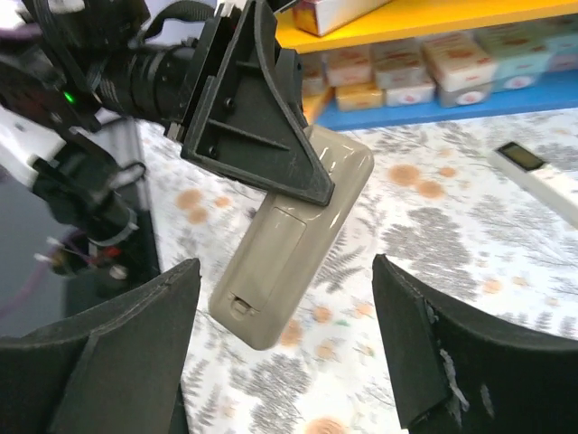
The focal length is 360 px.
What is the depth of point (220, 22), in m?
0.203
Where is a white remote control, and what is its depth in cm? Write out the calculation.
Pixel: (551, 185)
Edges: (531, 193), (552, 166)
Size in pixels = √((552 − 531)² + (193 − 166)²) = 34 px
True size ≈ 3.7 cm
Depth = focal length × true size ÷ size in pixels = 360 × 3.7 ÷ 34 = 39.2 cm
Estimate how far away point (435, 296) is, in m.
0.101
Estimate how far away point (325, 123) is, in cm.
54.9
